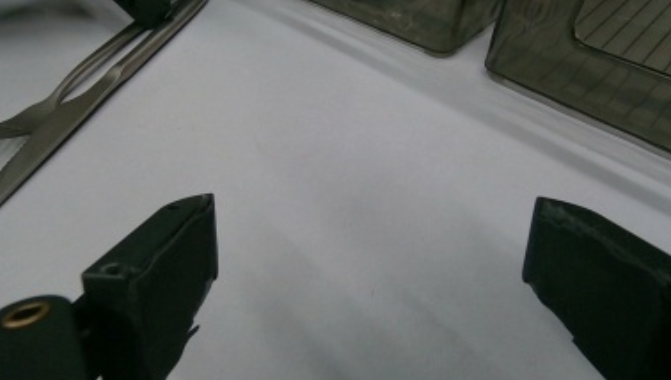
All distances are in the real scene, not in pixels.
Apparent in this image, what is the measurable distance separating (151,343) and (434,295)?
0.094m

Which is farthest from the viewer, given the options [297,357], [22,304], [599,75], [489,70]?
[489,70]

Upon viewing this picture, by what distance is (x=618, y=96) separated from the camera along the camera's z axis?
0.163 meters

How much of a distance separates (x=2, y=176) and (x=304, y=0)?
8.13 inches

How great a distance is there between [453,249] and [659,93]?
10.4cm

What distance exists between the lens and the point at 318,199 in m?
0.160

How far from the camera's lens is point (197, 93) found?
0.693 ft

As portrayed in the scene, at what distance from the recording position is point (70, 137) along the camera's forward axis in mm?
196

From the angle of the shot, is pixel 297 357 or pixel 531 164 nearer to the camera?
pixel 297 357

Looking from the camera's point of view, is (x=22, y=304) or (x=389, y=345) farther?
(x=389, y=345)

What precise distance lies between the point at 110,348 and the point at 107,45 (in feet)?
0.794

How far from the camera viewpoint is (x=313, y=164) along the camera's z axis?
0.568ft

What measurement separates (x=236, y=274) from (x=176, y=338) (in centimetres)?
7.0

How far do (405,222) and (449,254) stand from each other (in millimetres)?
20

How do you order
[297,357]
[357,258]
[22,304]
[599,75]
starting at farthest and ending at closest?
[599,75] > [357,258] > [297,357] > [22,304]

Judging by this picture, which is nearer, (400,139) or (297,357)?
(297,357)

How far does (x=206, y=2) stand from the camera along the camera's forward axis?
11.01 inches

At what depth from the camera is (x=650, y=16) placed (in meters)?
0.225

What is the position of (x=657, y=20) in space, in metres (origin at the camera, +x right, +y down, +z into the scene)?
(0.186, -0.098, 0.222)

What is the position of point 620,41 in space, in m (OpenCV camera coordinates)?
(0.157, -0.082, 0.212)

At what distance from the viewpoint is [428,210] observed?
15.4 cm

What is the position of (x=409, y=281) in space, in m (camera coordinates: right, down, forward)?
(0.026, 0.032, 0.135)

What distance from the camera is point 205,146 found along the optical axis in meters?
0.185
